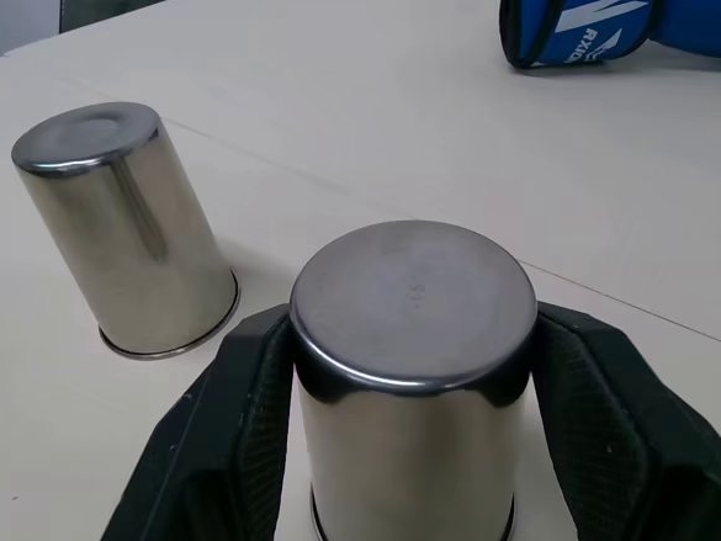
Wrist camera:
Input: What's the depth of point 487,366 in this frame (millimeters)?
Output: Around 76mm.
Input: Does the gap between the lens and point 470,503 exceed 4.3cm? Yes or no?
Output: yes
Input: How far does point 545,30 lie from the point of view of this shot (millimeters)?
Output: Somewhere near 333mm.
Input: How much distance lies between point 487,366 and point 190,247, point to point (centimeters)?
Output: Somewhere around 13.6cm.
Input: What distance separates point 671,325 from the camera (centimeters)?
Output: I'd estimate 18.3cm.
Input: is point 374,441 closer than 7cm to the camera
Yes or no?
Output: no
